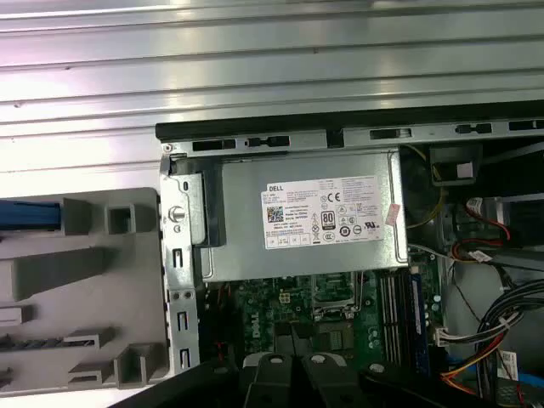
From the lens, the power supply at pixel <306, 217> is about 22 centimeters away.
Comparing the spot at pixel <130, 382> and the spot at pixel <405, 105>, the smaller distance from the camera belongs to the spot at pixel <130, 382>.
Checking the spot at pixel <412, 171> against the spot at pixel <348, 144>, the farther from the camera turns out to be the spot at pixel <412, 171>.
